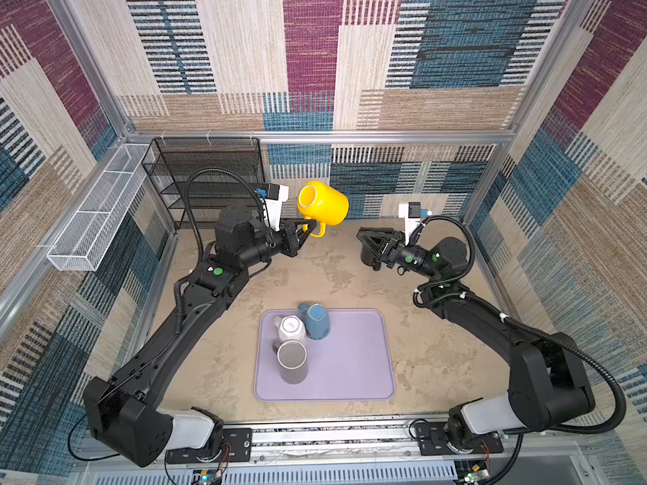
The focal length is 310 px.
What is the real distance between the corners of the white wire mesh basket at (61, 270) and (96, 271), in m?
0.075
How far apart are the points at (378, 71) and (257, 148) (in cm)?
40.6
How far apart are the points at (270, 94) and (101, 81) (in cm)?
44.6
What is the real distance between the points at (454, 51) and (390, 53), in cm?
16.7
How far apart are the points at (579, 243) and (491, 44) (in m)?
0.547
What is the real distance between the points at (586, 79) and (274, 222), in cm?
80.9
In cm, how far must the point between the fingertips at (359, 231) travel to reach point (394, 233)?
8.1
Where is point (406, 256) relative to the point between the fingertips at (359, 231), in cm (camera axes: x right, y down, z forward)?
9.7, 5.6, -3.9
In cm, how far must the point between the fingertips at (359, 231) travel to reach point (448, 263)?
20.6
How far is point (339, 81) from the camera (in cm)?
85.5
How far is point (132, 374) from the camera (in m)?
0.415
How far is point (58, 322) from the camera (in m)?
0.703
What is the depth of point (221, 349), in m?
0.910
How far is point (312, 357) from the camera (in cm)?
90.5
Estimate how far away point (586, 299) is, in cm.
73.3
